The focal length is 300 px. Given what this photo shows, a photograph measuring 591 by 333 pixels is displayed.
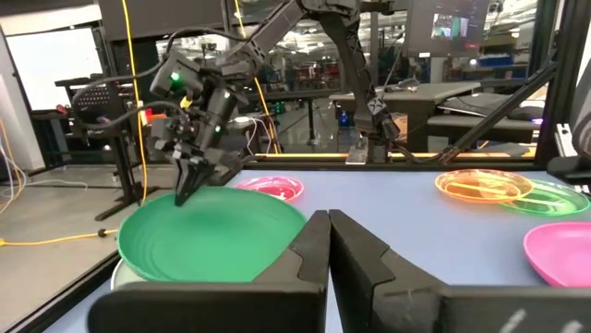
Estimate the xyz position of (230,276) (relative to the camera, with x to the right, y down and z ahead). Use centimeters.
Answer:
(-8.7, 13.6, 38.1)

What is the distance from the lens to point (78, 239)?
2331mm

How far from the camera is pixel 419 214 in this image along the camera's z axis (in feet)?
1.70

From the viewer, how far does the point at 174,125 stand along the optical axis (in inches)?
18.83

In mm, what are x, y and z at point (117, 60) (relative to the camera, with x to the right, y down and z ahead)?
(-1908, -1148, 3129)

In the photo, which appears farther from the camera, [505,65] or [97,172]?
[97,172]

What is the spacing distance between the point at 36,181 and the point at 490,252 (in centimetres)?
501.4

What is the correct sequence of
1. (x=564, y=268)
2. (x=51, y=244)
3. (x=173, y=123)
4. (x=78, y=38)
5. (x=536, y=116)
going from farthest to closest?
1. (x=78, y=38)
2. (x=51, y=244)
3. (x=536, y=116)
4. (x=173, y=123)
5. (x=564, y=268)

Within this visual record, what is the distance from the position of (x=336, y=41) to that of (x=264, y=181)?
0.34 meters

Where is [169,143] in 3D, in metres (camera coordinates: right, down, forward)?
(-0.212, -0.042, 0.491)

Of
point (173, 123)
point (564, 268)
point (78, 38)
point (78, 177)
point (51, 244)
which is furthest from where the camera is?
point (78, 177)

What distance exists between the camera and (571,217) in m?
0.47

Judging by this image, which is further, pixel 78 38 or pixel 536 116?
pixel 78 38

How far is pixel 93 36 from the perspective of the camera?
10.201 ft

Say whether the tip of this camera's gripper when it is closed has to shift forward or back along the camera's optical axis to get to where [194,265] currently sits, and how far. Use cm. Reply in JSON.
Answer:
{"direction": "forward", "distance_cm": 29.6}

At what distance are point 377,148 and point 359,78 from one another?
18.7cm

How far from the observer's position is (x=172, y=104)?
47.6cm

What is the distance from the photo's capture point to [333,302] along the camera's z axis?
335 mm

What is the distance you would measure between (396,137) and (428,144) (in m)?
0.43

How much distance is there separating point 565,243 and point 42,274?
2605 mm

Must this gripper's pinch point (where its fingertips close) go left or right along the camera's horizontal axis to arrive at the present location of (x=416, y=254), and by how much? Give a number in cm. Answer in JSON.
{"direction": "right", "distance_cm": 15.1}

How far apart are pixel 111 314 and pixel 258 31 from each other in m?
0.56

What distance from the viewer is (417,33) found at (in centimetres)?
99.2

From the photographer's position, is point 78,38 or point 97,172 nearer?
point 78,38

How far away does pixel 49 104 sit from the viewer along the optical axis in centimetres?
350.0

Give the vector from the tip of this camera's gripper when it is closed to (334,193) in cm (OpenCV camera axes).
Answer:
(6.6, 3.2, 51.7)

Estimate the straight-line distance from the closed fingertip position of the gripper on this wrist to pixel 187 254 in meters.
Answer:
0.37
